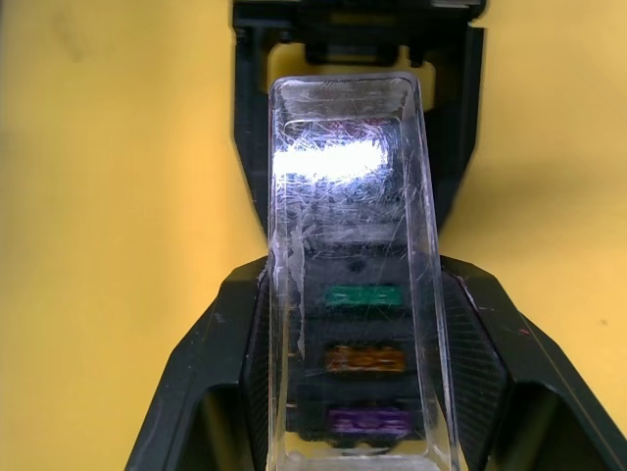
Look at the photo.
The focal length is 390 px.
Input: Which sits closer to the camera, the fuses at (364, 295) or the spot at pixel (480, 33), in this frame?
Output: The fuses at (364, 295)
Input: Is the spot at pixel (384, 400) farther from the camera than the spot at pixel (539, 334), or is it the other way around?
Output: The spot at pixel (384, 400)
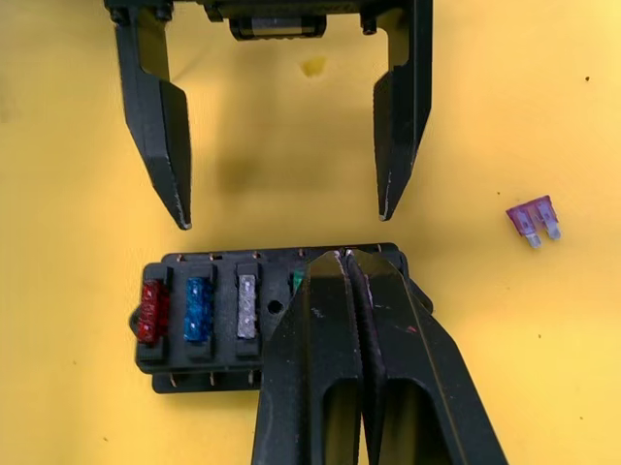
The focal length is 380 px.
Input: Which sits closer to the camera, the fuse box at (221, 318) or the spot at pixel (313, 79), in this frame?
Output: The fuse box at (221, 318)
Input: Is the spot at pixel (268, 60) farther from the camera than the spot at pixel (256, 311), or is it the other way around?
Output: The spot at pixel (268, 60)
